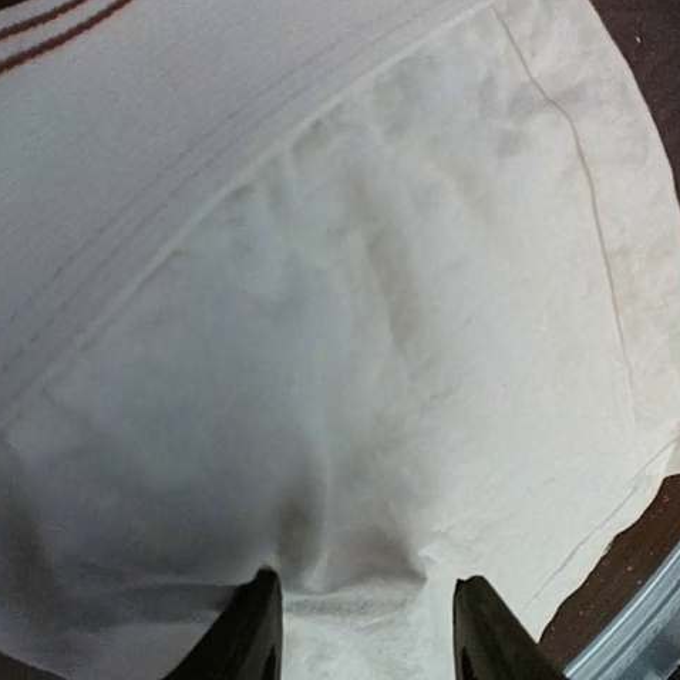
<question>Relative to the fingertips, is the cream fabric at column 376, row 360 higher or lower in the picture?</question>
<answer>higher</answer>
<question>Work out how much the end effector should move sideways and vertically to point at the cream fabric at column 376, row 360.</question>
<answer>0.001 meters right, 0.048 meters up</answer>
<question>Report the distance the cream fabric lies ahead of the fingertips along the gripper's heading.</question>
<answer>about 0.018 meters</answer>
